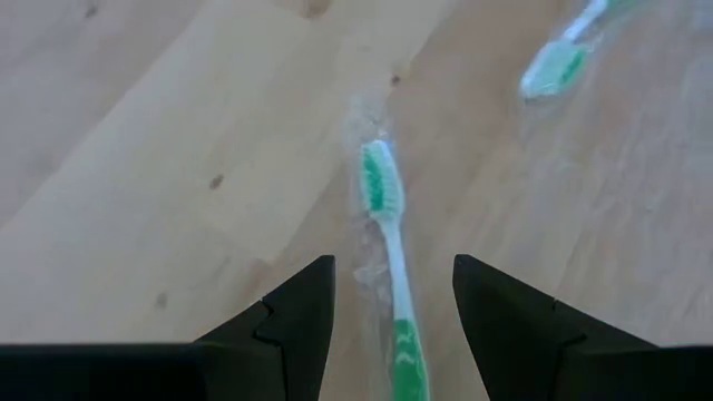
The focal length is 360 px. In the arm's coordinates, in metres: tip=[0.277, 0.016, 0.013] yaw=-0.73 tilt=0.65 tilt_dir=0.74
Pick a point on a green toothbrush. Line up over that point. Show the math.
Green toothbrush: pixel (399, 273)
Where the gripper would land: (381, 275)
Error right in the picture ≈ 0.006 m
Error up in the picture ≈ 0.000 m
Picture right, in the arm's axes = (cos(yaw), sin(yaw)) = (cos(-0.73), sin(-0.73)) = (0.745, -0.667)
Picture up, in the arm's axes = (-sin(yaw), cos(yaw)) = (0.667, 0.745)
Move = error right * picture right + error up * picture up = 0.006 * (0.745, -0.667) + 0.000 * (0.667, 0.745) = (0.004, -0.004) m
New position = tip + move = (0.277, 0.016) + (0.004, -0.004) = (0.281, 0.012) m
Length of the move = sqrt(0.004^2 + (-0.004)^2) = 0.006 m
Lined up before moving (within 0.02 m)? 0.006 < 0.02, so yes
